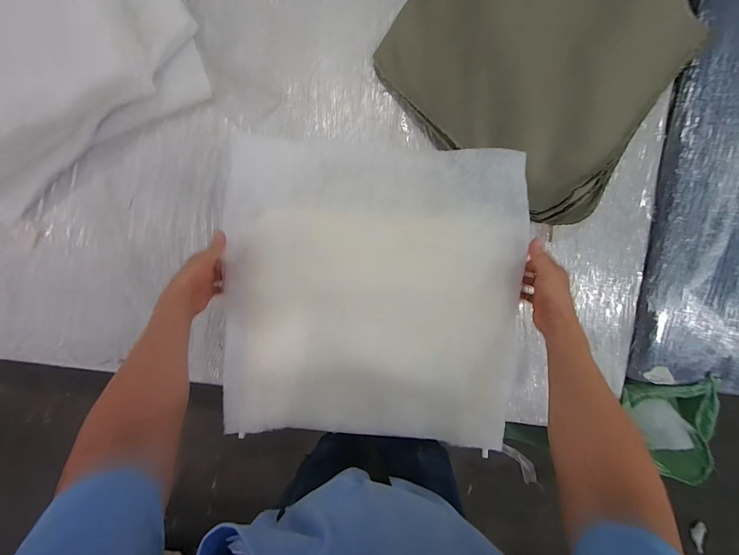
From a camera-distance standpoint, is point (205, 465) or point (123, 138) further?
point (205, 465)

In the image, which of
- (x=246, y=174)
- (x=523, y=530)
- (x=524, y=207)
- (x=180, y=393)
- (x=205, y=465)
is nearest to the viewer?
(x=180, y=393)

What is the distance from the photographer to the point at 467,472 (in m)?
1.33

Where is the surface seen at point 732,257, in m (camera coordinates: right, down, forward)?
(0.659, -0.036, 0.617)

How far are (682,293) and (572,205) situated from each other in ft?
0.96

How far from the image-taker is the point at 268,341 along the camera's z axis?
60.3 cm

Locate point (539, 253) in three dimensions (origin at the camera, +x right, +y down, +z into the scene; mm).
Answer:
(258, -36, 515)

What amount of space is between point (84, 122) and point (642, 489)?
0.97 m

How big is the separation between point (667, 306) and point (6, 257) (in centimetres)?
129.4

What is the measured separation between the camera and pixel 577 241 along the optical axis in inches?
25.15

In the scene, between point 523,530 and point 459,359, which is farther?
point 523,530

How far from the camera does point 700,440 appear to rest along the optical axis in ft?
2.14

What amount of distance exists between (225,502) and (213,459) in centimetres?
16.8

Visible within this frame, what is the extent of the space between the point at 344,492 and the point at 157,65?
0.75m

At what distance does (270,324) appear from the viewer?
0.60 metres

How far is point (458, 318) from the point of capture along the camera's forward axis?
1.930 feet

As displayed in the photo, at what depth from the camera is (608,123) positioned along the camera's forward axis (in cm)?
54.4

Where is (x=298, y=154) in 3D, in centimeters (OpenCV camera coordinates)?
(-12.8, -22.1, 61.1)

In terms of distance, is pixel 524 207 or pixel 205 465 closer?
pixel 524 207

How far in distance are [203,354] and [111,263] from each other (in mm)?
255

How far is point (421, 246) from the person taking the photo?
1.953 feet

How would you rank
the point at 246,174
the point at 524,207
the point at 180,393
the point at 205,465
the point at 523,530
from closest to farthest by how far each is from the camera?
the point at 180,393
the point at 524,207
the point at 246,174
the point at 523,530
the point at 205,465

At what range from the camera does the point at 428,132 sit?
0.64m
